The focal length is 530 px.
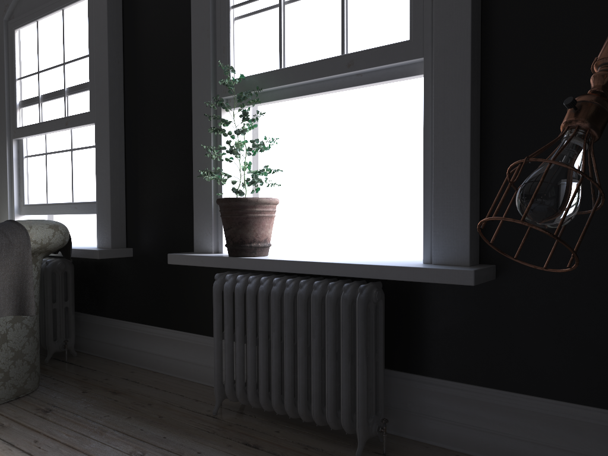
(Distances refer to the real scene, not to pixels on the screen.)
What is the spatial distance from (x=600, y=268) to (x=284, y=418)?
180 cm

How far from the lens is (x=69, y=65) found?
4407 millimetres

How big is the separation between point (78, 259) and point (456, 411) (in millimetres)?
3432

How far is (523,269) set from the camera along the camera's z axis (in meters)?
2.38

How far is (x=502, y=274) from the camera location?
8.00ft

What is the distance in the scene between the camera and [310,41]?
2940 millimetres

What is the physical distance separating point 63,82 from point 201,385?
9.26ft

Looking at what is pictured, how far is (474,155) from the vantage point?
2411mm

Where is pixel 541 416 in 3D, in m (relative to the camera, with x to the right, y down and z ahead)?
(1.05, 0.79, 2.34)

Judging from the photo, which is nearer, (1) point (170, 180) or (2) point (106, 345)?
(1) point (170, 180)

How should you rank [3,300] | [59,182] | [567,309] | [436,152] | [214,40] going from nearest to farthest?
[567,309], [436,152], [3,300], [214,40], [59,182]

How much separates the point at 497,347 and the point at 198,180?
207 centimetres

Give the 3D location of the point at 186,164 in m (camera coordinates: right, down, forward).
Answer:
(-0.83, -0.52, 3.71)

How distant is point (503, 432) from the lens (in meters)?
2.44

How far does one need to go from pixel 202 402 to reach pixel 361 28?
7.73 ft

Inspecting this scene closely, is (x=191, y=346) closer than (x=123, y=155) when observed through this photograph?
Yes

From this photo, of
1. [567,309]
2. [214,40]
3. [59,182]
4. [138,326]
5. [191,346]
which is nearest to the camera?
[567,309]

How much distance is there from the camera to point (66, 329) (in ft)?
14.3

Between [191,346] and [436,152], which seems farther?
[191,346]

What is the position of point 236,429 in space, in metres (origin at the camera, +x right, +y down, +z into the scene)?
(-0.36, 1.03, 2.83)

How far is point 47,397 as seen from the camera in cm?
336

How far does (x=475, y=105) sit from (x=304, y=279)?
1.21 m

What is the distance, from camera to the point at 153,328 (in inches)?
156
